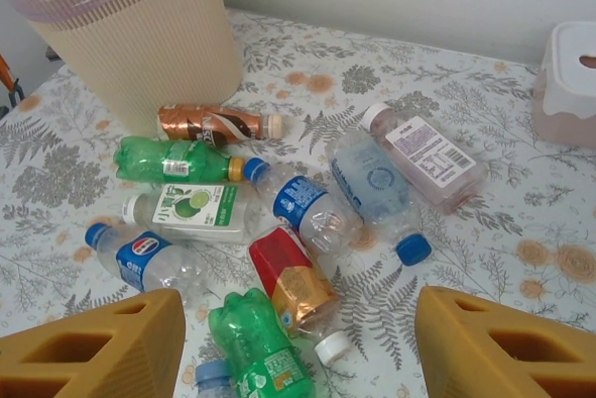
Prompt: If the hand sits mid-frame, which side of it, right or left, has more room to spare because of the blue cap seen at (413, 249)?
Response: left

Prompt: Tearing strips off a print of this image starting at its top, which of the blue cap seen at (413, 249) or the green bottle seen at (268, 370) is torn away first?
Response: the blue cap

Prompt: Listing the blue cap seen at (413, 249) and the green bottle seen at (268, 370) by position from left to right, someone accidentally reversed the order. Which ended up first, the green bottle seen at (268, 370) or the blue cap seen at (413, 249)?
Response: the blue cap

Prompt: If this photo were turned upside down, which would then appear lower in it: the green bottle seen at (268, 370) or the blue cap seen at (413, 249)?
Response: the blue cap

